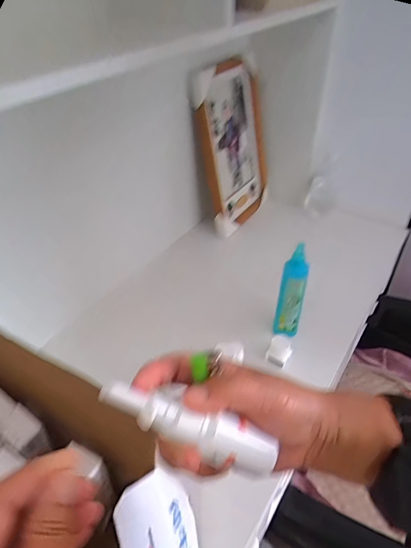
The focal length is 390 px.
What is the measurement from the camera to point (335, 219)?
47.42 inches

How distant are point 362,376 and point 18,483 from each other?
1.085m

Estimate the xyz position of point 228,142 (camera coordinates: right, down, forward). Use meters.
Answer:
(0.058, -0.327, 0.973)

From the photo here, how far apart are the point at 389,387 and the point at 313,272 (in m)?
0.427

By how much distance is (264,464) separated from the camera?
0.249m

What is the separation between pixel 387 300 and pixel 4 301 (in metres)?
0.978

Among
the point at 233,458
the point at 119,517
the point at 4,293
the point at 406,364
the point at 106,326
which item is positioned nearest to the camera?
the point at 233,458

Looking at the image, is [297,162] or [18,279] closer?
[18,279]

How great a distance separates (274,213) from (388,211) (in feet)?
1.098

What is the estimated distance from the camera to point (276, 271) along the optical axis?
1.051 metres

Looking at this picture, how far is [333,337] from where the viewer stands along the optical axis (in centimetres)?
151.2

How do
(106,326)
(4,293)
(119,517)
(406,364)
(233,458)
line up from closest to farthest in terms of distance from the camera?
(233,458) < (119,517) < (4,293) < (106,326) < (406,364)

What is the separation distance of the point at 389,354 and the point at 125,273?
0.768 metres

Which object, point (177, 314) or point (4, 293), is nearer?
point (4, 293)

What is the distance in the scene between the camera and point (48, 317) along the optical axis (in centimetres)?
93.5

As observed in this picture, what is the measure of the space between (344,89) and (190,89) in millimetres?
296

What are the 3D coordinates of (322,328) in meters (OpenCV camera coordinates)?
(0.448, 0.209, 1.495)

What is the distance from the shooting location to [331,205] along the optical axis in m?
1.170

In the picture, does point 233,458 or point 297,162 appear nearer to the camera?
point 233,458

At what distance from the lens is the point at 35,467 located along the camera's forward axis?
192mm

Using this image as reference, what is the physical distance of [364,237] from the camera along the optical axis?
3.845 feet

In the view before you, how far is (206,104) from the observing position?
847mm

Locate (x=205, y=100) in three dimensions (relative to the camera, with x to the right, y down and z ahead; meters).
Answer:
(-0.001, -0.370, 0.835)
